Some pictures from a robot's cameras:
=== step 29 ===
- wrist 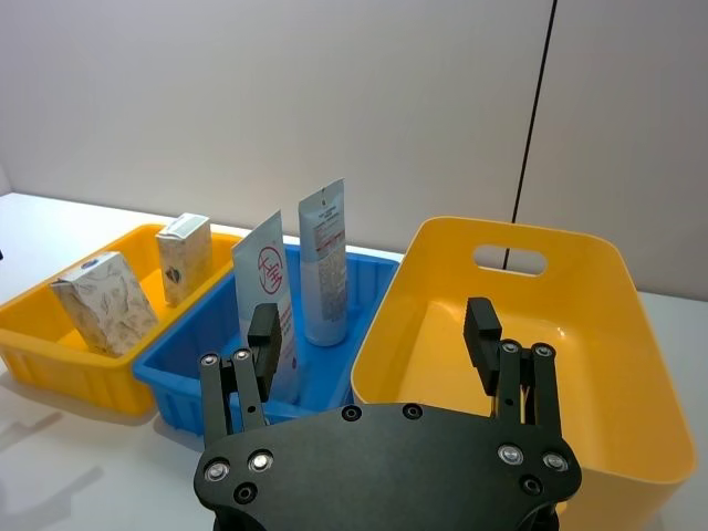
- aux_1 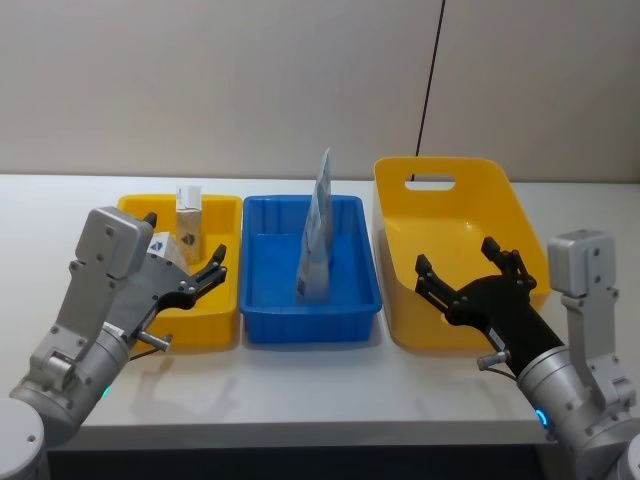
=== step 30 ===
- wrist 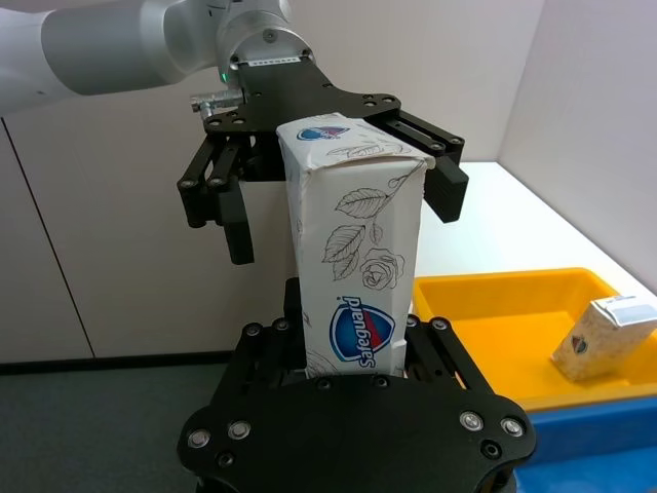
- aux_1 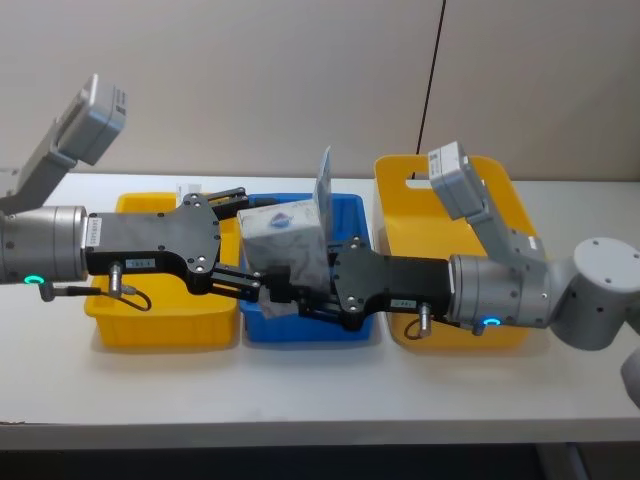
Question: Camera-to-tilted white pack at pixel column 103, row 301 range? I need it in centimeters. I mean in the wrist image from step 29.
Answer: 39.9 centimeters or so.

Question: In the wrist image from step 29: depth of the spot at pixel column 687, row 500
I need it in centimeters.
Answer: Close to 31.4 centimeters.

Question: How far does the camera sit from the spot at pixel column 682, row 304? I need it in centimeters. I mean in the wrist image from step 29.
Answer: Around 52.0 centimeters.

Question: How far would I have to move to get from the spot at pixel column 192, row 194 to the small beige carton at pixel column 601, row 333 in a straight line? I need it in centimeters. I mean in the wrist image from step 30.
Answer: Just about 39.7 centimeters.

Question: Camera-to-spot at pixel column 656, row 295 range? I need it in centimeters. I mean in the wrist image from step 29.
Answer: Looks like 53.4 centimeters.

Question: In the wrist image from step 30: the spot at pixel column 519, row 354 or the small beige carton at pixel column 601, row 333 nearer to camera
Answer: Should be the small beige carton at pixel column 601, row 333.

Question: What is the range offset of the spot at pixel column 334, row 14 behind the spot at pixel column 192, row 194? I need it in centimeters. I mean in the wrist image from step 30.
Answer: Roughly 62.2 centimeters farther from the camera.

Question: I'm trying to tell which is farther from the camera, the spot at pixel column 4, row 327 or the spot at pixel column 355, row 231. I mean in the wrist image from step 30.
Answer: The spot at pixel column 4, row 327 is further away.

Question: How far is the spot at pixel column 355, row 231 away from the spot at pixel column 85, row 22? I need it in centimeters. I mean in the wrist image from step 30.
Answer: Looks like 37.7 centimeters.

